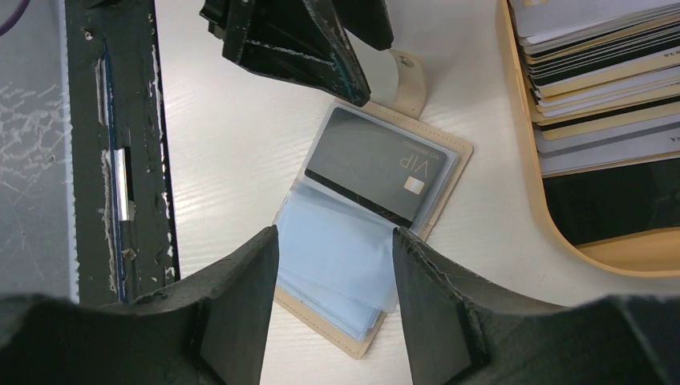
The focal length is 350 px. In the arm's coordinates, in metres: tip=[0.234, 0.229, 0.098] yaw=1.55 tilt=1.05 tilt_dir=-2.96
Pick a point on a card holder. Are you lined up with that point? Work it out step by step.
Card holder: pixel (337, 249)
Where the gripper would land, going straight down: (376, 234)
Gap right in the picture: about -0.028 m
Gap up in the picture: about -0.011 m
Picture right, in the arm's axes = (cos(yaw), sin(yaw)) = (cos(1.55), sin(1.55)) = (0.021, 1.000)
Picture up, in the arm's axes = (-sin(yaw), cos(yaw)) = (-1.000, 0.021)
Move = gap right * picture right + gap up * picture up = -0.028 * (0.021, 1.000) + (-0.011) * (-1.000, 0.021) = (0.010, -0.028) m
Target = tip + move = (0.234, 0.229) + (0.010, -0.028) = (0.244, 0.201) m
Length of the move = sqrt(0.010^2 + (-0.028)^2) = 0.030 m
Lined up (within 0.02 m)? 0.030 >= 0.02, so no
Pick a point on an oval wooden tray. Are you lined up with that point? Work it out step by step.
Oval wooden tray: pixel (561, 241)
Where the gripper would land, going straight down: (376, 234)
Gap right in the picture: about 0.096 m
Gap up in the picture: about -0.004 m
Picture right, in the arm's axes = (cos(yaw), sin(yaw)) = (cos(1.55), sin(1.55)) = (0.021, 1.000)
Picture up, in the arm's axes = (-sin(yaw), cos(yaw)) = (-1.000, 0.021)
Move = gap right * picture right + gap up * picture up = 0.096 * (0.021, 1.000) + (-0.004) * (-1.000, 0.021) = (0.006, 0.096) m
Target = tip + move = (0.234, 0.229) + (0.006, 0.096) = (0.240, 0.325) m
Length of the move = sqrt(0.006^2 + 0.096^2) = 0.096 m
Lined up (within 0.02 m)? 0.096 >= 0.02, so no
